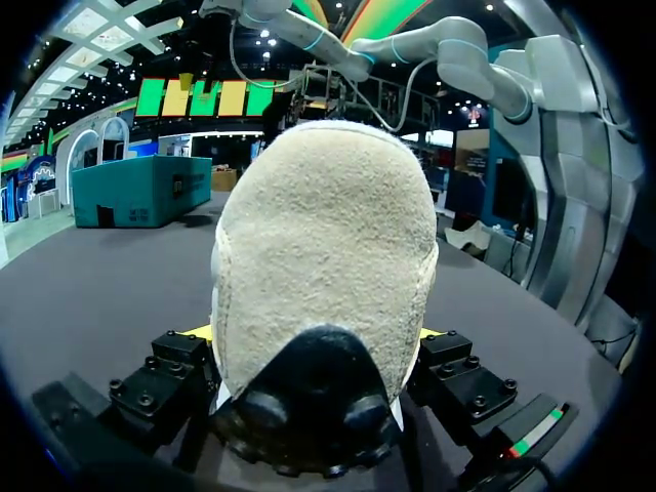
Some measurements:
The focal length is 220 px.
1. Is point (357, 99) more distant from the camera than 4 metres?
no
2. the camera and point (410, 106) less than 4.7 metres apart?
yes
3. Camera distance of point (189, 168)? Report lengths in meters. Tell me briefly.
0.44 metres.
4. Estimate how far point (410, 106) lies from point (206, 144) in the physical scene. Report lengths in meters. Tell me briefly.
I'd say 4.07 metres.
